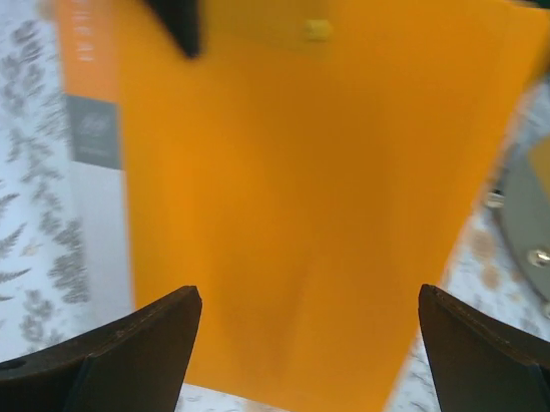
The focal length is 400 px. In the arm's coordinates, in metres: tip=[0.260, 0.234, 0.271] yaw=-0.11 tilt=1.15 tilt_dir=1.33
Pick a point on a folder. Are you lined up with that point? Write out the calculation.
Folder: pixel (312, 180)
Spot straight below the gripper: (258, 319)
Error right in the image ~ 0.011 m
Error up in the image ~ 0.064 m
Image right, in the arm's axes = (cos(yaw), sin(yaw)) = (cos(-0.11), sin(-0.11)) = (0.994, -0.110)
Image up, in the arm's axes = (-sin(yaw), cos(yaw)) = (0.110, 0.994)
Move = error right * image right + error up * image up = 0.011 * (0.994, -0.110) + 0.064 * (0.110, 0.994) = (0.018, 0.062) m
Goal = tip + move = (0.260, 0.234) + (0.018, 0.062) = (0.278, 0.296) m
Distance to move = sqrt(0.018**2 + 0.062**2) = 0.065 m
Lined up (within 0.02 m)? 0.065 >= 0.02, so no
